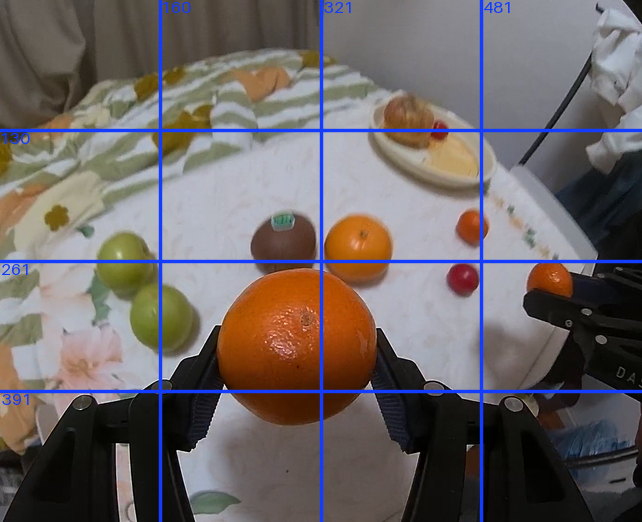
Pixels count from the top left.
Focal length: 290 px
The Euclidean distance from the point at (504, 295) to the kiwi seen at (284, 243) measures 24.3 cm.
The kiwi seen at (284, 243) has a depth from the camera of 22.6 cm.
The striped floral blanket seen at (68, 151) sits 54.1 cm from the camera.
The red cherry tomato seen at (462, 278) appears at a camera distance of 24.9 cm.
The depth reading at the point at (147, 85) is 78.2 cm.
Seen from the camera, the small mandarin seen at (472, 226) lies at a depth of 28.2 cm.
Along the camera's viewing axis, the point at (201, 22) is 86.5 cm out.
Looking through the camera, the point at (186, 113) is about 65.6 cm away.
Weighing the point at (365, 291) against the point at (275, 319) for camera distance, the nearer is the point at (275, 319).
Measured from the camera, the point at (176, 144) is 59.3 cm away.
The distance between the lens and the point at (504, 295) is 26.8 cm.
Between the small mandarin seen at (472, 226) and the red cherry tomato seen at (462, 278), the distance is 6.9 cm.
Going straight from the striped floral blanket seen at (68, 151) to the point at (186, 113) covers 38.6 cm.
